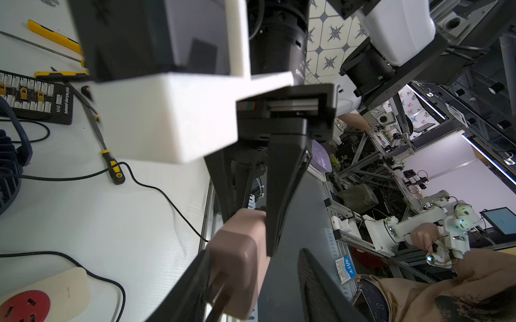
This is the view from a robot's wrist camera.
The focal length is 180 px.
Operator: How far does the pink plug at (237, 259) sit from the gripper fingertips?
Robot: 12 mm.
